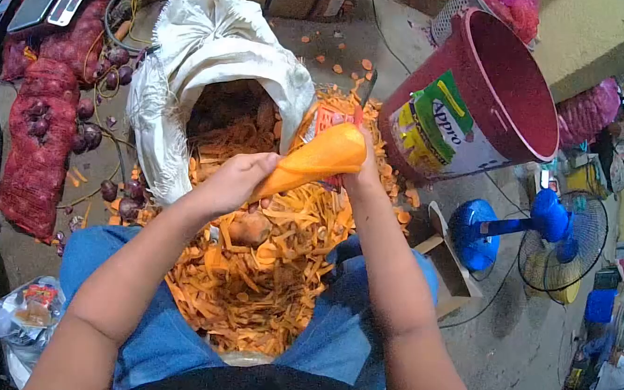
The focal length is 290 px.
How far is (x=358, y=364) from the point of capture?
0.377 metres

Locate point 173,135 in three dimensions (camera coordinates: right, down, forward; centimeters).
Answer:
(-32.3, -14.3, 61.4)

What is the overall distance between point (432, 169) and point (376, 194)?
61.4 cm

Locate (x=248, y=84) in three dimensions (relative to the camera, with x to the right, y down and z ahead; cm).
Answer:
(-16.7, -30.9, 75.1)

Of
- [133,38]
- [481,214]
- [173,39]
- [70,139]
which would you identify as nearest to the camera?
[173,39]

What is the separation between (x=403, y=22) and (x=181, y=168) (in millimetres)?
1280

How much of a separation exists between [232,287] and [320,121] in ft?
1.390

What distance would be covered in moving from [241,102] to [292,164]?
49.5cm

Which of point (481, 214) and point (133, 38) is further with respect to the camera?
point (481, 214)

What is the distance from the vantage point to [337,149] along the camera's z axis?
0.325 meters

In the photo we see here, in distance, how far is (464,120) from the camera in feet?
2.095

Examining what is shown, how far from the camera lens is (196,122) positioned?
0.738m

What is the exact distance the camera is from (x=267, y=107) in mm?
739

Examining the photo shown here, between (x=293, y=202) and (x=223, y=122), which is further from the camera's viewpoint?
(x=223, y=122)

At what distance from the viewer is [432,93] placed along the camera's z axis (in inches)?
27.64

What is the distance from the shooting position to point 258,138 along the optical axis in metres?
0.726

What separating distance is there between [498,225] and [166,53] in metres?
1.410

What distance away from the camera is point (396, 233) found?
1.164 feet

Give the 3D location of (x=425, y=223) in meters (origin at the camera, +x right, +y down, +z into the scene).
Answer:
(0.432, 0.104, 1.031)

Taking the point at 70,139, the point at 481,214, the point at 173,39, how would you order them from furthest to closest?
the point at 481,214 > the point at 70,139 > the point at 173,39

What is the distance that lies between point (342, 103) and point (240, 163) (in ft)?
2.472

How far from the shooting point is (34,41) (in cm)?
54.0
